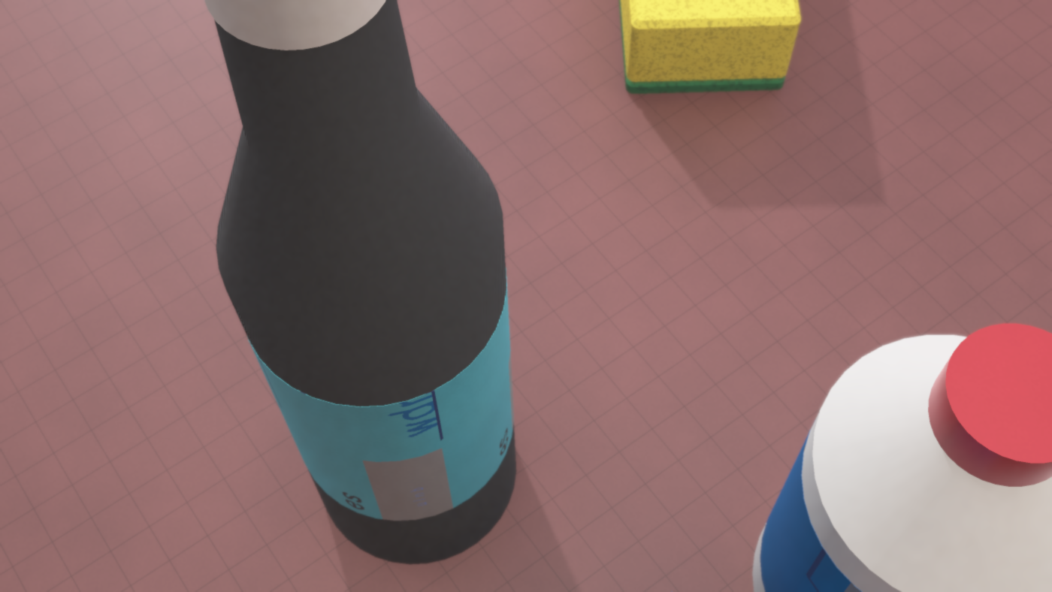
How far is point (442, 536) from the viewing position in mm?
354

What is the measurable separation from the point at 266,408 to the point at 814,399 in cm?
17.1

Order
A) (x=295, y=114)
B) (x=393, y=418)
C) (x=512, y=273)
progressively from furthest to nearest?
1. (x=512, y=273)
2. (x=393, y=418)
3. (x=295, y=114)

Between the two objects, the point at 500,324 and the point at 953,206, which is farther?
the point at 953,206

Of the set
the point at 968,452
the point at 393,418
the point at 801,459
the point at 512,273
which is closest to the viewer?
the point at 968,452

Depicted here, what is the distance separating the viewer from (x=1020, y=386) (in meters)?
0.249

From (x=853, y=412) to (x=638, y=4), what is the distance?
7.52 inches

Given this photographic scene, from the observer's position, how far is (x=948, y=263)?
0.417m

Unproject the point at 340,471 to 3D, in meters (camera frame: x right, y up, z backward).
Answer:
(-0.045, -0.043, -0.310)

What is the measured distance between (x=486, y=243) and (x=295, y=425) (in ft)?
0.252

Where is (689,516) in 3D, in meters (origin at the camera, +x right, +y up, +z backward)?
(0.049, -0.066, -0.377)

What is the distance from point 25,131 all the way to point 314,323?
0.829 feet

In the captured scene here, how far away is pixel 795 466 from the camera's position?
0.314m

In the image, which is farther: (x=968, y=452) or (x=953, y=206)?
(x=953, y=206)

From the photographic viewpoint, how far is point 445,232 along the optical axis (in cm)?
24.1

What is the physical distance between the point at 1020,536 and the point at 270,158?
0.552ft

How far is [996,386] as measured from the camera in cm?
24.9

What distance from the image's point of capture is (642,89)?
1.472ft

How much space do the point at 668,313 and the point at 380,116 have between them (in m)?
0.213

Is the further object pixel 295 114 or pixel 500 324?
pixel 500 324

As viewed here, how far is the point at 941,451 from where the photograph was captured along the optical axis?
10.21 inches

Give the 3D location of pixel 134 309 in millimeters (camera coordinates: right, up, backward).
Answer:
(-128, -4, -413)

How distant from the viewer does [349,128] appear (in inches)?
8.25
